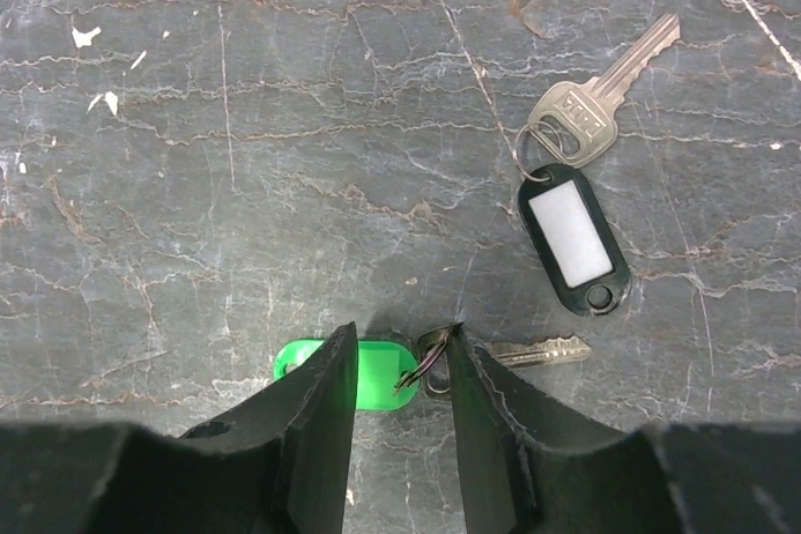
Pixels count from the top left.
the black-tagged key at column 568, row 228 length: 1.9 inches.
the black-tagged key at column 568, row 228 grip opening: 0.8 inches.
the green tag camera distance: 6.1 inches.
distance the green tag at column 387, row 358 to the black-tagged key at column 568, row 228: 2.6 inches.
